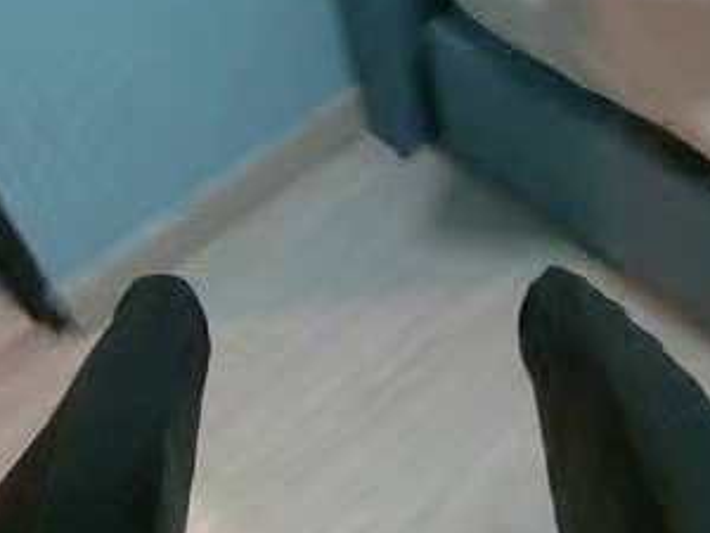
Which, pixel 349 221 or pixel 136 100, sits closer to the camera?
pixel 136 100

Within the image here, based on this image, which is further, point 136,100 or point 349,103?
point 349,103

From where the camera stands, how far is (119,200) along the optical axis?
3.038 feet

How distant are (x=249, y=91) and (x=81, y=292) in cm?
26.0

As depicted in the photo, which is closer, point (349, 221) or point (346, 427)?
point (346, 427)

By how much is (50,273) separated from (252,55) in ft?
0.941

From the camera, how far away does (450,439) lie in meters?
0.869

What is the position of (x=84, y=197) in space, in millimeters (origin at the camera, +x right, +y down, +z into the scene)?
(-255, -64, 895)

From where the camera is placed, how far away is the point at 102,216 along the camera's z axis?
0.923m

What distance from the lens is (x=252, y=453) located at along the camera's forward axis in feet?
2.879

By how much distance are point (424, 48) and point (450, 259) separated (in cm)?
21.1

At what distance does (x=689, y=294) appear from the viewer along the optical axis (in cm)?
86.7

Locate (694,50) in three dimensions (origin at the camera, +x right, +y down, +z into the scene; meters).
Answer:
(0.229, -0.146, 0.663)

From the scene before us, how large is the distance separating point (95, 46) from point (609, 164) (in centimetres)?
44.7

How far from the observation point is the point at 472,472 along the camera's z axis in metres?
0.849

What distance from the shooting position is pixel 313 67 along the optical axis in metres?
1.010

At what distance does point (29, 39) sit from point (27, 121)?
7.6 cm

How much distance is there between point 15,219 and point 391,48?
0.396 meters

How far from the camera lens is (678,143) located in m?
0.760

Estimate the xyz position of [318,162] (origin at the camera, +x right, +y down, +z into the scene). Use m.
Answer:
(-0.043, -0.117, 1.087)

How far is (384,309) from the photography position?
0.959 m
